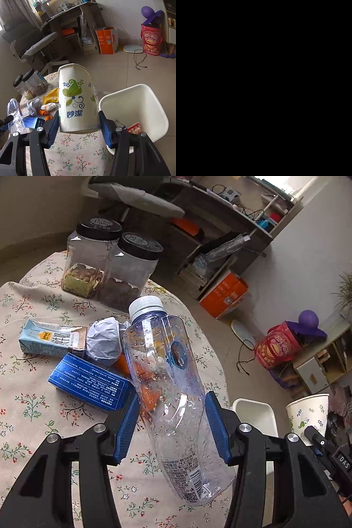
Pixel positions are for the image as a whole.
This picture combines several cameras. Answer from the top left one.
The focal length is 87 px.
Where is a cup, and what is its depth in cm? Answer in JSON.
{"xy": [77, 101], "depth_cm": 9.9}
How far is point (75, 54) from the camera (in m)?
1.333
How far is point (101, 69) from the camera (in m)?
0.854
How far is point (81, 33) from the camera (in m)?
0.914
